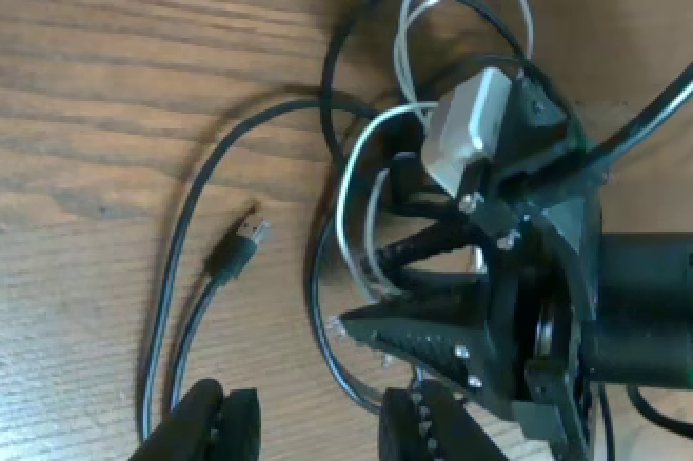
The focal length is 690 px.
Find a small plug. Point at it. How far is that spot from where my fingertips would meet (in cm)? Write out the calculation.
Where the fingertips would meet: at (314, 419), depth ≈ 9.5 cm
Small plug: at (239, 247), depth ≈ 29.4 cm
Forward = object depth − fingertip depth = 29.4 − 9.5 = 19.9 cm
Right of the fingertips ≈ -3.4 cm
Down from the fingertips ≈ -0.4 cm
Distance = √(forward² + right² + down²) = √(19.9² + (-3.4)² + (-0.4)²) = 20.2 cm
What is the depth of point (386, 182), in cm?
34.4
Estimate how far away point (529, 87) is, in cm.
22.9
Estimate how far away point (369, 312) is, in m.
0.286
